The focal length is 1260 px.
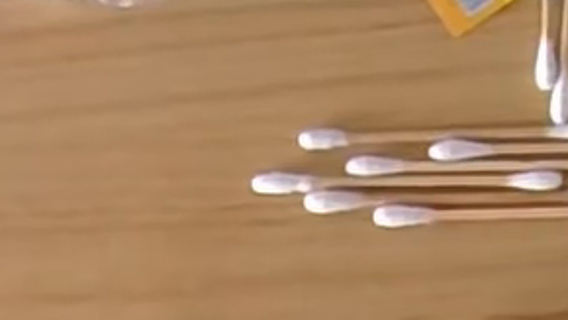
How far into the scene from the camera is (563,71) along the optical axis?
0.976 feet

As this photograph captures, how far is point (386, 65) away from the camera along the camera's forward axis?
30.0 centimetres

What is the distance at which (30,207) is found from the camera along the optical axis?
0.973ft

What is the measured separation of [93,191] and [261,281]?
0.044 m

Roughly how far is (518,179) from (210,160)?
7.2cm

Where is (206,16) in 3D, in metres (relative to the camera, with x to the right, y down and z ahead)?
(-0.018, -0.034, 0.303)

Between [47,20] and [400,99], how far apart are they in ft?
0.280

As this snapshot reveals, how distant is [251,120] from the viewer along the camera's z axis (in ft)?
0.975

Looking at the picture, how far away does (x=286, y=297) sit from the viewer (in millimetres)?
292

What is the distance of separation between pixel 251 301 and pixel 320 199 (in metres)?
0.028

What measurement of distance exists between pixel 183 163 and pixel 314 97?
0.113ft

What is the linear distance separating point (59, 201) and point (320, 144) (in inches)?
2.43

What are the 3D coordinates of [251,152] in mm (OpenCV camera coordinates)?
(-7, -2, 296)

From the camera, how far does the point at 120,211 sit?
0.968 ft

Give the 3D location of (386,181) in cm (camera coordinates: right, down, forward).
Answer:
(2.4, 0.5, 29.4)

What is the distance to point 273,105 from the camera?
29.8cm

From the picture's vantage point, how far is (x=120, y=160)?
297 mm

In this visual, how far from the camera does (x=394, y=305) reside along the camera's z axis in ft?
0.958
